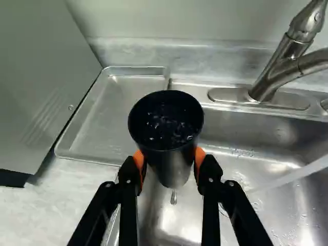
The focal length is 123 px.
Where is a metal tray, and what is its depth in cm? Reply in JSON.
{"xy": [84, 138], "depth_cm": 32.0}
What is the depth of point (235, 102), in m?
0.336
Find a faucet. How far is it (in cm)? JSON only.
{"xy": [279, 69], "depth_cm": 23.3}
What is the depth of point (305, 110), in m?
0.313
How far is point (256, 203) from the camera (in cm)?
40.2
